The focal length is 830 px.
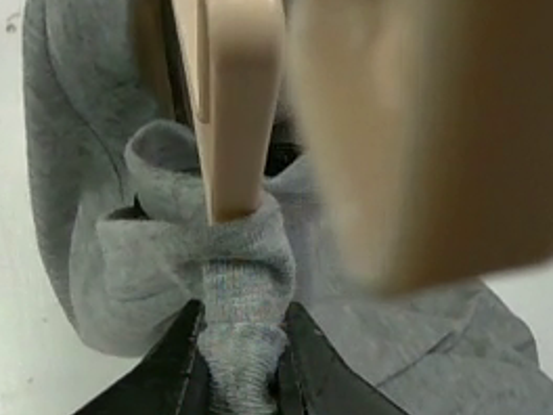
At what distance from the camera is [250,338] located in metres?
0.113

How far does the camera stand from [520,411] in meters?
0.429

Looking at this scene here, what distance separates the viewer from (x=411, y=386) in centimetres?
42.3

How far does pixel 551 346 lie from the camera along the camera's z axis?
485 millimetres

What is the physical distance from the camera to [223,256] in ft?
0.395

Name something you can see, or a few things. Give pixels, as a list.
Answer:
- t-shirt (105, 101)

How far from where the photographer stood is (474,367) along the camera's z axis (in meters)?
0.434

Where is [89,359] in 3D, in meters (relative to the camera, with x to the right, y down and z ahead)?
(-0.109, 0.088, 0.474)

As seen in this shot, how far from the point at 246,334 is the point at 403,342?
0.331 metres

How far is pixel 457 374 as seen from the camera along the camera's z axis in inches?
16.93

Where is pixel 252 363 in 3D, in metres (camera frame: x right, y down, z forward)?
(-0.003, 0.021, 0.110)

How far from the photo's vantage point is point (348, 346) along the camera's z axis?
429 millimetres
